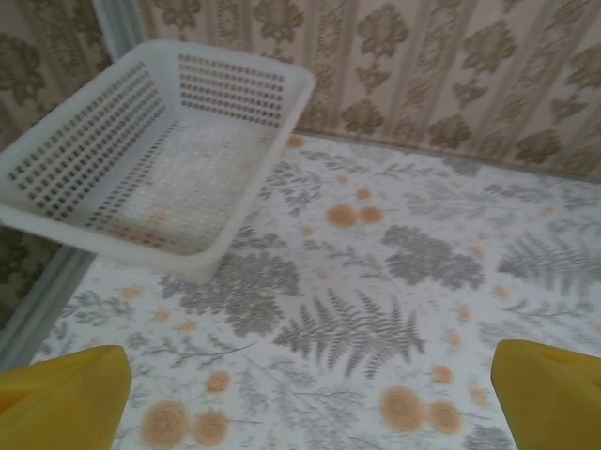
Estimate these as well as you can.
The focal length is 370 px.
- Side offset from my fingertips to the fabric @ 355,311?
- 5.4 centimetres to the right
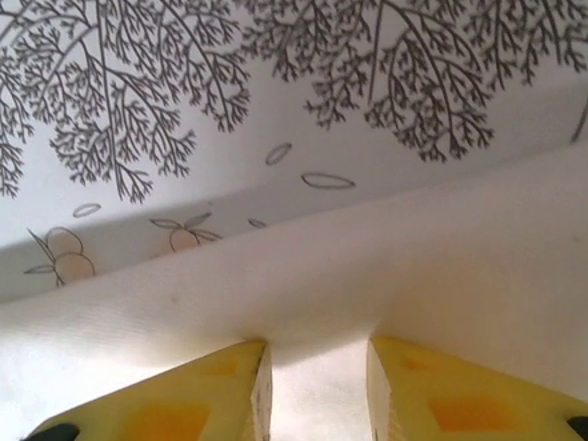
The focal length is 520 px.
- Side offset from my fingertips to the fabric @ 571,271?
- 3.9 centimetres to the right
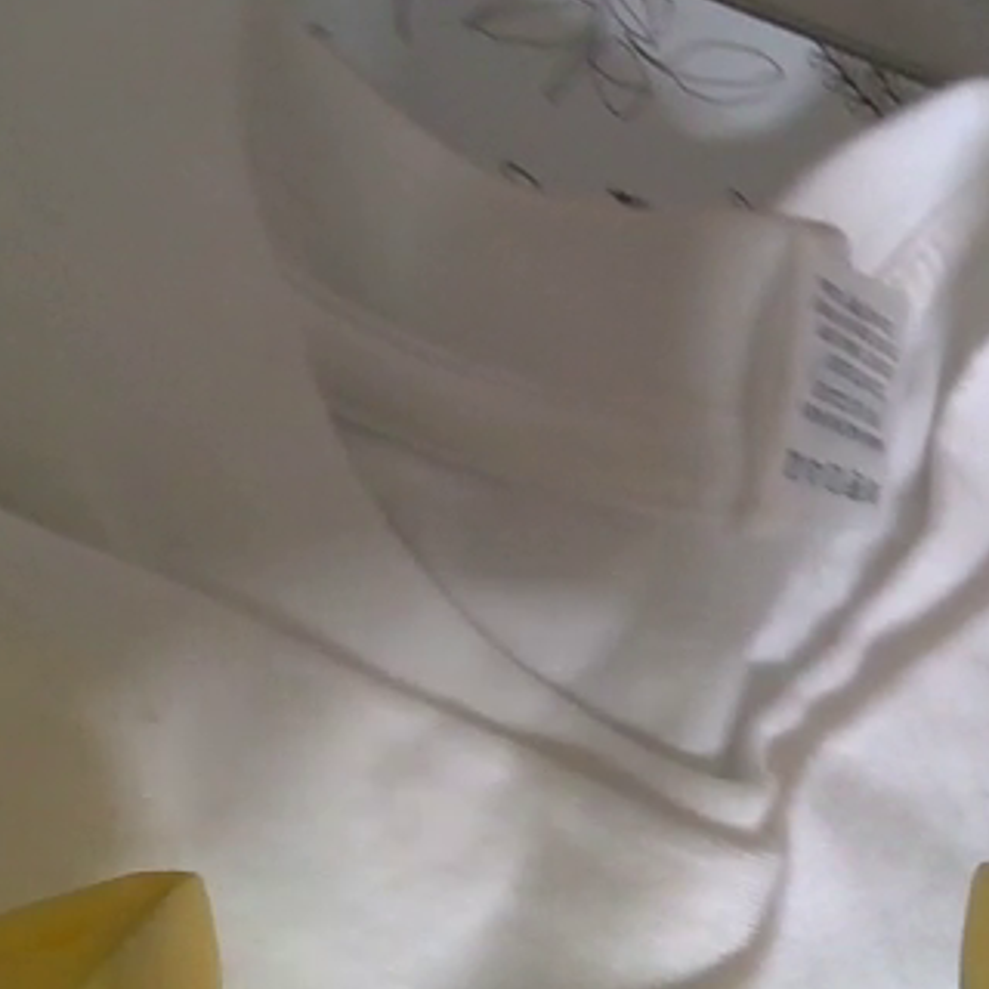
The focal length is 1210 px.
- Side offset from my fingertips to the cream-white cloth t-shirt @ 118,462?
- 4.3 centimetres to the left
